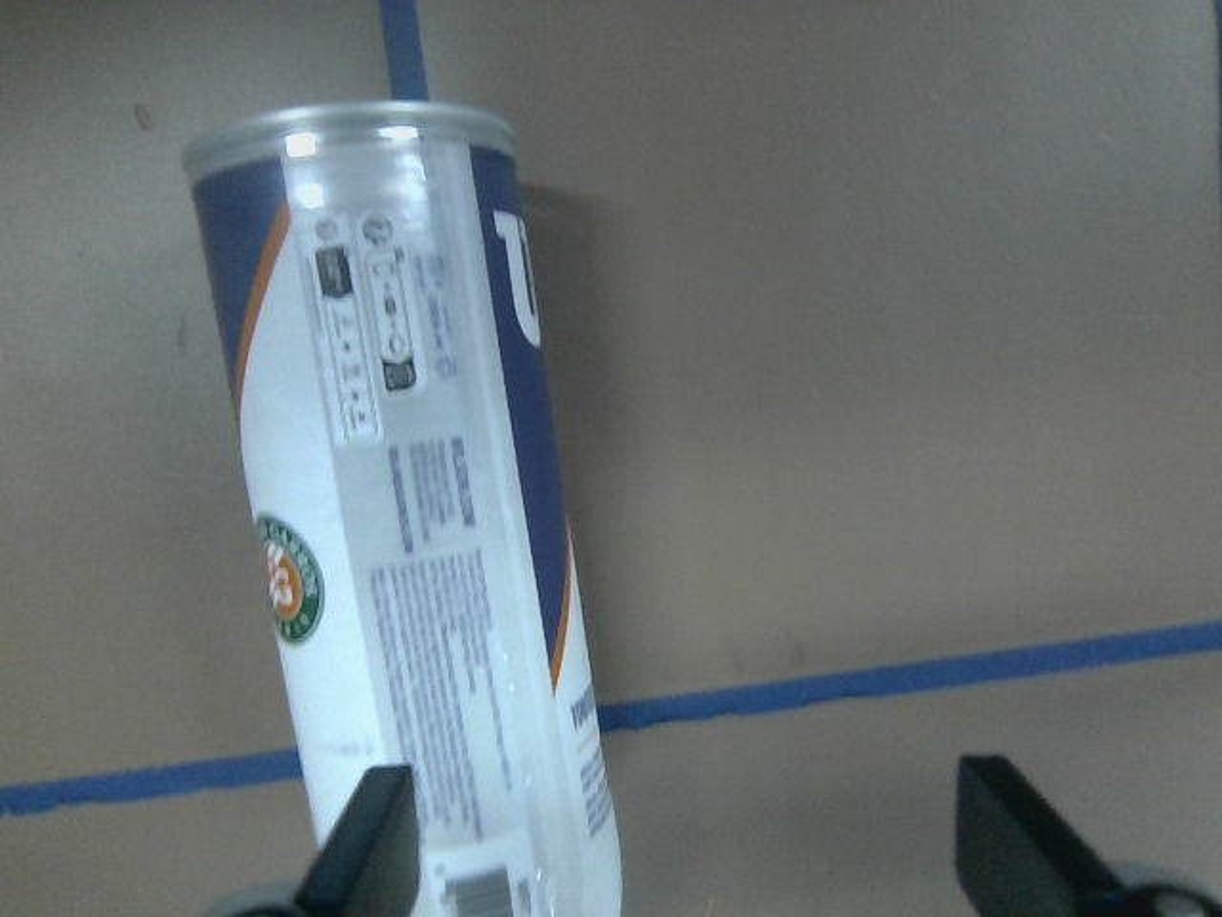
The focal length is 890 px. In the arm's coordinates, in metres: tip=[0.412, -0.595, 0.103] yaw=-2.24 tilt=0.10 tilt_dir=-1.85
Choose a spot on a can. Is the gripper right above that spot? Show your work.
Can: pixel (363, 228)
Where the gripper would land: (626, 631)
Gap right in the picture ≈ -0.058 m
Gap up in the picture ≈ 0.104 m
Picture right, in the arm's axes = (cos(yaw), sin(yaw)) = (cos(-2.24), sin(-2.24)) = (-0.620, -0.784)
Picture up, in the arm's axes = (-sin(yaw), cos(yaw)) = (0.784, -0.620)
Move = gap right × picture right + gap up × picture up = -0.058 × (-0.620, -0.784) + 0.104 × (0.784, -0.620) = (0.117, -0.019) m
Target = tip + move = (0.412, -0.595) + (0.117, -0.019) = (0.529, -0.614) m
Length of the move = √(0.117² + (-0.019)²) = 0.119 m
Lined up (within 0.02 m)? 0.119 ≥ 0.02, so no
